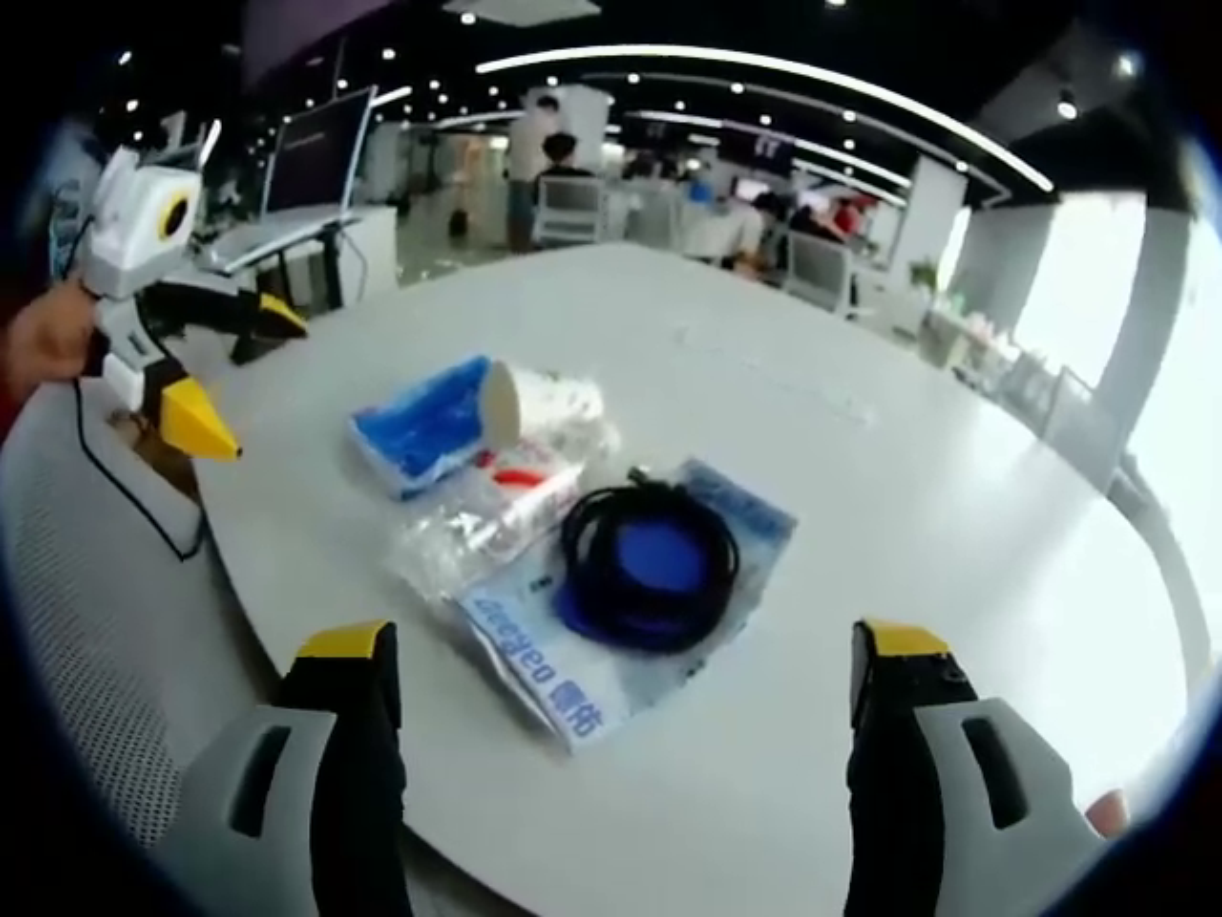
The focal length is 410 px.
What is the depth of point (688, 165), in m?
2.862
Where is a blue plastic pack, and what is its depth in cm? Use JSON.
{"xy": [422, 434], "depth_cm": 30.3}
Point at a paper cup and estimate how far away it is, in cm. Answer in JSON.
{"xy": [524, 402], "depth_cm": 26.9}
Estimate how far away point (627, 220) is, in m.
3.029
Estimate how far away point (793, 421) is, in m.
0.438
